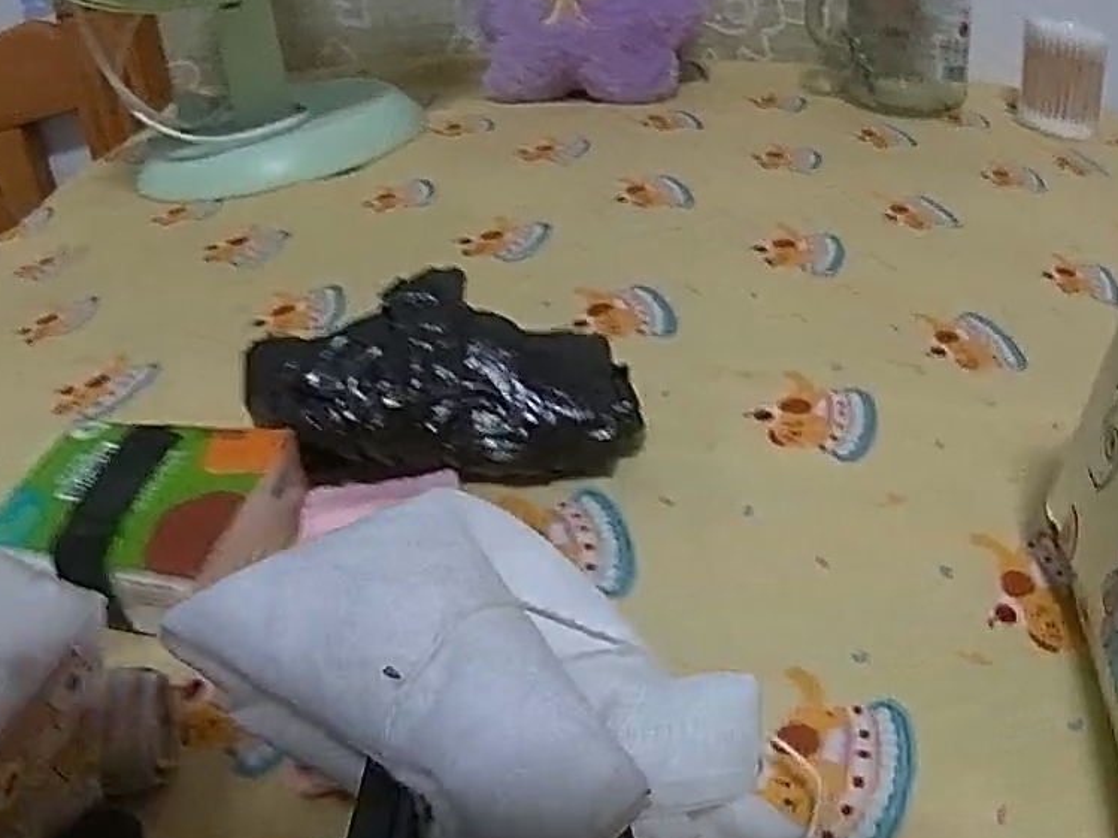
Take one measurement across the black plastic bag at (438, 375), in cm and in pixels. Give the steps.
Physical size ≈ 9.9 cm
Edge pixels: (245, 374), (627, 377)
Apparent size = √((627 - 245)² + (377 - 374)²) = 382 px
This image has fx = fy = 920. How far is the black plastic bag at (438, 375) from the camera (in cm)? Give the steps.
Depth = focal length · physical size / apparent size = 920 · 9.9 / 382 = 23.8 cm
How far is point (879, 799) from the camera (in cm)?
15.3
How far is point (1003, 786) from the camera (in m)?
0.150
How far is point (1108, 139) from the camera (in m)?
0.434
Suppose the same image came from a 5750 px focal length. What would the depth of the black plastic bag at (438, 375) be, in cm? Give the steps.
Depth = focal length · physical size / apparent size = 5750 · 9.9 / 382 = 149.0 cm
